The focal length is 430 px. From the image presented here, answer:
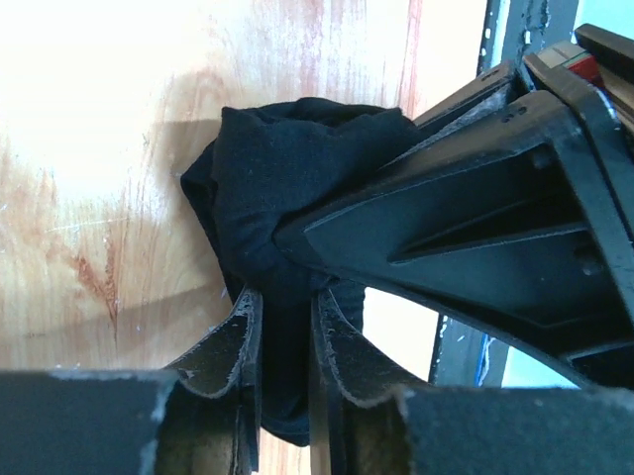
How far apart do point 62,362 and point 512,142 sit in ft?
0.418

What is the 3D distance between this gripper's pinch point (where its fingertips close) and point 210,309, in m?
0.028

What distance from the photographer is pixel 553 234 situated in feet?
0.318

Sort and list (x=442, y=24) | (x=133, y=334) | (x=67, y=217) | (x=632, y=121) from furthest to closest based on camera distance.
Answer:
(x=442, y=24) > (x=133, y=334) > (x=67, y=217) > (x=632, y=121)

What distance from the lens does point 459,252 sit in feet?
0.374

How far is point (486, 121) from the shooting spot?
10.5cm

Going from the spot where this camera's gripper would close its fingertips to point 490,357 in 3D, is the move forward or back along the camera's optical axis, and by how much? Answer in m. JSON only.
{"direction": "forward", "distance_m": 0.203}

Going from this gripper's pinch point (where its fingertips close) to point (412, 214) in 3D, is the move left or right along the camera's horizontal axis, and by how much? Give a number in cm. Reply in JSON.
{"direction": "right", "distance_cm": 3.5}

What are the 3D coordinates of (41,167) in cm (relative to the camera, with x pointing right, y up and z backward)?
(-6.9, 1.7, -10.2)

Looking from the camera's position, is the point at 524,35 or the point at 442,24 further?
the point at 524,35

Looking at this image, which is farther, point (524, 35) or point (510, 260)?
point (524, 35)

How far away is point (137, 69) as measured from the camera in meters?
0.113

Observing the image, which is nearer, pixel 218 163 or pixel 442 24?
pixel 218 163

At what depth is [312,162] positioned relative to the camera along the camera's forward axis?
0.376 feet

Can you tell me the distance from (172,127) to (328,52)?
0.069 metres

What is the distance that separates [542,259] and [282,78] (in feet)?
0.324

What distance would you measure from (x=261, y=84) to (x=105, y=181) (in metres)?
0.060

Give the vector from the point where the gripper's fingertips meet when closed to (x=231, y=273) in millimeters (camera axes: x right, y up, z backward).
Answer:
(-17, 7, 15)

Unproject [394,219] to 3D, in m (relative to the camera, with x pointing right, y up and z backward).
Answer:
(0.020, 0.005, -0.114)

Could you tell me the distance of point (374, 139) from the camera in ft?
0.392

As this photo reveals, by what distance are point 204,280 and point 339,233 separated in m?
0.053

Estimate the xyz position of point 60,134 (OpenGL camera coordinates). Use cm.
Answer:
(-6.4, 2.6, -10.3)

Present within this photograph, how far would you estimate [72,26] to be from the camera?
0.100m

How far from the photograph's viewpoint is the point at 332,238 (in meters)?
0.121

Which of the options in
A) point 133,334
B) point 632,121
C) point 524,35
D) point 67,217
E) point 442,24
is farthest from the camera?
point 524,35

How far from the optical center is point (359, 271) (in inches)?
4.91

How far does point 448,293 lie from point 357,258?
1.07 inches
